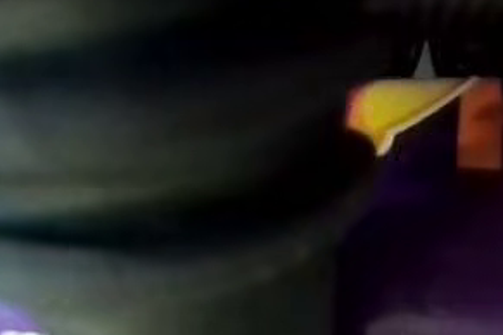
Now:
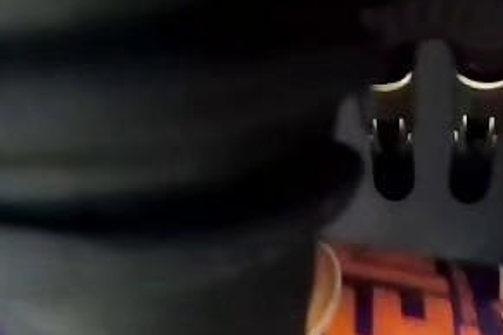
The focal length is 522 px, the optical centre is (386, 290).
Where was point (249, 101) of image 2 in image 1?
on the gripper
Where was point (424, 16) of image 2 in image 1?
on the gripper
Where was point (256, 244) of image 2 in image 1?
on the gripper
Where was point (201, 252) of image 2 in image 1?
on the gripper
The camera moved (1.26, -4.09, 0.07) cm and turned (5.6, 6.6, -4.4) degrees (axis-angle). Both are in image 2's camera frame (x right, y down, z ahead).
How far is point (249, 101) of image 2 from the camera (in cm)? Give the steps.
Match in image 1: it moves with the camera, so can't triangulate
Depth ≈ 4.8 cm
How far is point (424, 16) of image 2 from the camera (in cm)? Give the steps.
Match in image 1: it moves with the camera, so can't triangulate
Depth ≈ 6.6 cm
